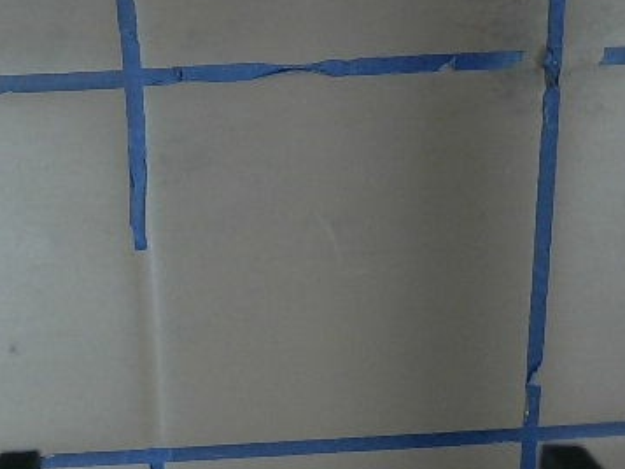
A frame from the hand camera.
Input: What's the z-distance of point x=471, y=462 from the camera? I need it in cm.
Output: 54.4
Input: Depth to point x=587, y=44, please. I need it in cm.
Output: 46.5
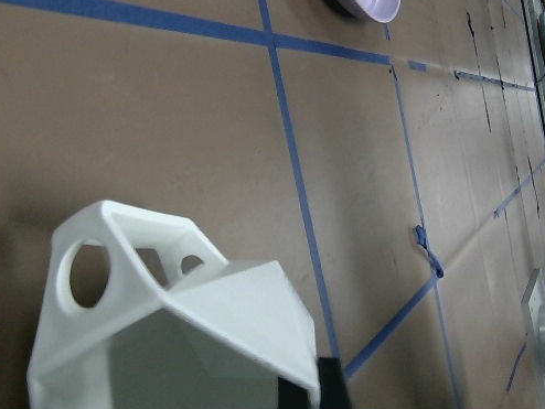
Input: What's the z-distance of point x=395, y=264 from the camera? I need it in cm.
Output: 46.9
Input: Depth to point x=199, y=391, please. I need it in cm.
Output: 18.5
